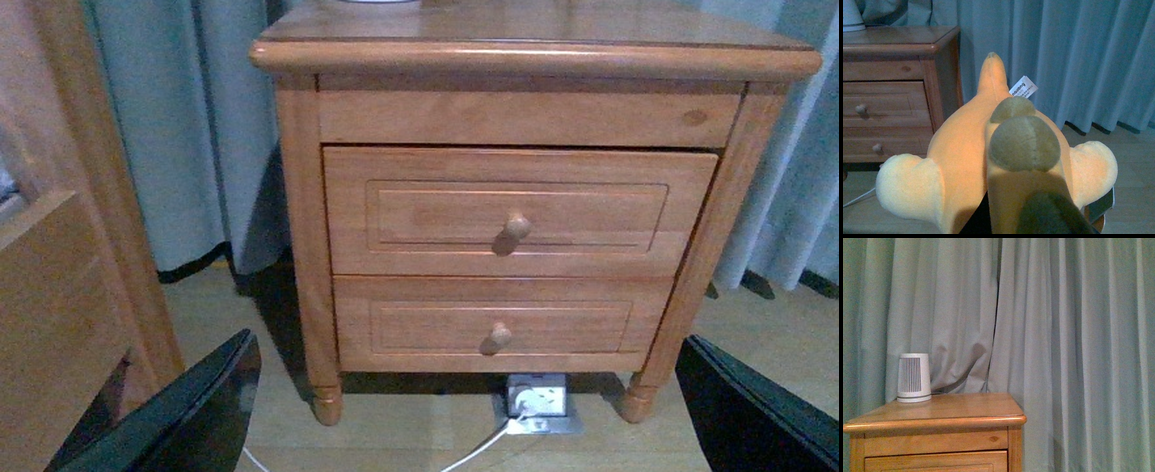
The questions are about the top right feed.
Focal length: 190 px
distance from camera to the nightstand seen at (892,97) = 53.4 centimeters.
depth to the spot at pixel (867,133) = 59.3 centimeters.
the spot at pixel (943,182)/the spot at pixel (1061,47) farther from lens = The spot at pixel (1061,47).
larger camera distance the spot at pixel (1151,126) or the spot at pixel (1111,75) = The spot at pixel (1151,126).
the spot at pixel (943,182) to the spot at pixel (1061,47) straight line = 77.5 centimeters.
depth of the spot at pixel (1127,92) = 87.9 centimeters.
